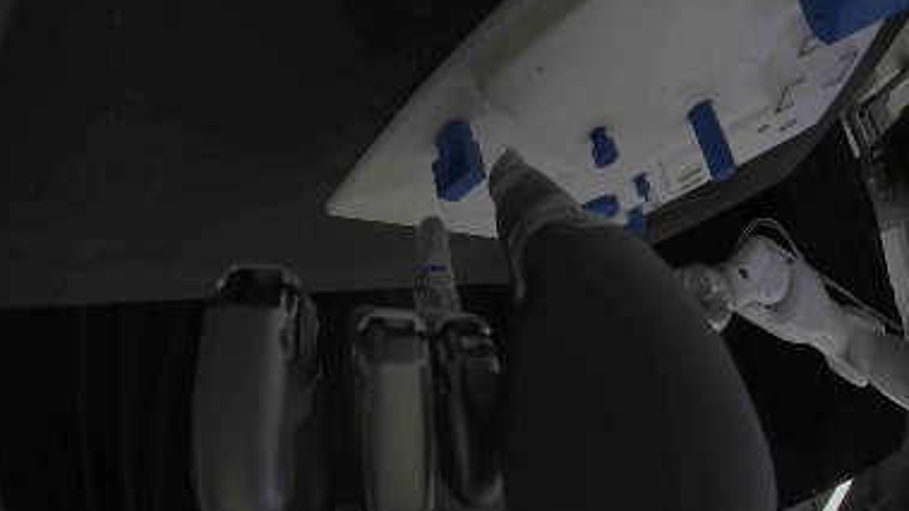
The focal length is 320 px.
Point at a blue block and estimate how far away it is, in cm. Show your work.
Location: (459, 169)
Opposite edges: (433, 166), (480, 154)
Size in pixels = √((480 - 433)² + (166 - 154)²) = 49 px
Actual size ≈ 2.2 cm
Distance = focal length · actual size / size in pixels = 320 · 2.2 / 49 = 14.4 cm
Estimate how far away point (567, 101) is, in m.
0.130
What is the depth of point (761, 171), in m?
0.437
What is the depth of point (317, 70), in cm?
9.8
